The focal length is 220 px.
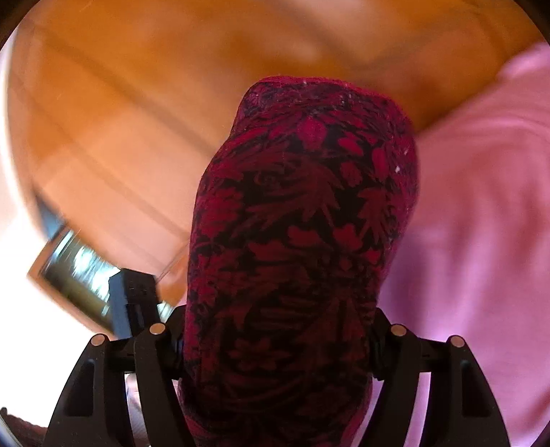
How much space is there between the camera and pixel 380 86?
0.363 meters

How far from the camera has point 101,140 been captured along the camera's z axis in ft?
1.815

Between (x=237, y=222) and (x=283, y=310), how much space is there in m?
0.031

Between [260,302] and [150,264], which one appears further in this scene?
[150,264]

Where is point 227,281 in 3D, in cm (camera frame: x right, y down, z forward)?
(-1.5, 1.8, 6.6)

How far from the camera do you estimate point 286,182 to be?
0.072 m

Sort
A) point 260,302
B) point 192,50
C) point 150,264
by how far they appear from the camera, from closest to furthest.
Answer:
point 260,302 < point 192,50 < point 150,264

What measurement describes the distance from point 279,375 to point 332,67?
49.1cm

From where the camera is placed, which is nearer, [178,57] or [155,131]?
[178,57]

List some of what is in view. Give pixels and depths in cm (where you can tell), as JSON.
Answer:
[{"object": "framed dark pane", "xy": [75, 273]}, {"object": "garment", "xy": [305, 213], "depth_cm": 6.9}, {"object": "pink bedspread", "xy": [492, 224]}]

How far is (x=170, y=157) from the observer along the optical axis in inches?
22.13

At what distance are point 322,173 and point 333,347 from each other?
5.7 cm

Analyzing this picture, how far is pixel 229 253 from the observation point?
0.225 ft

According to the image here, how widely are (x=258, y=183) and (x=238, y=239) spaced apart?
0.064ft

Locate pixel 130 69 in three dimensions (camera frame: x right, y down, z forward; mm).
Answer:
(-395, -427, 400)

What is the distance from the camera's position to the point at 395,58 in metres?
0.313

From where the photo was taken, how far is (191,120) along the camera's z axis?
483mm

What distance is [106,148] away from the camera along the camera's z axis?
573mm
